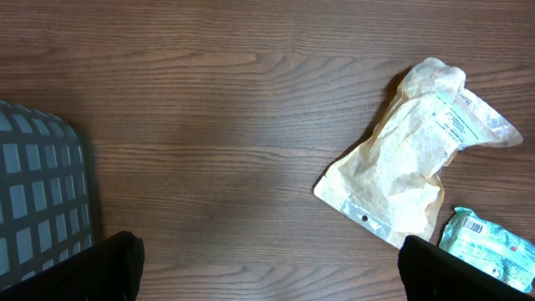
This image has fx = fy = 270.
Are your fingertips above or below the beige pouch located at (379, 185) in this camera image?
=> below
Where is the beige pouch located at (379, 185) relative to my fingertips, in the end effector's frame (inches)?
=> 5.4 inches to the right, then 4.4 inches down, then 8.2 inches forward
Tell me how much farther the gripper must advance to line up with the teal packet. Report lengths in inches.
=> 7.5 inches
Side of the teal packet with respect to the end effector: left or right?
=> right
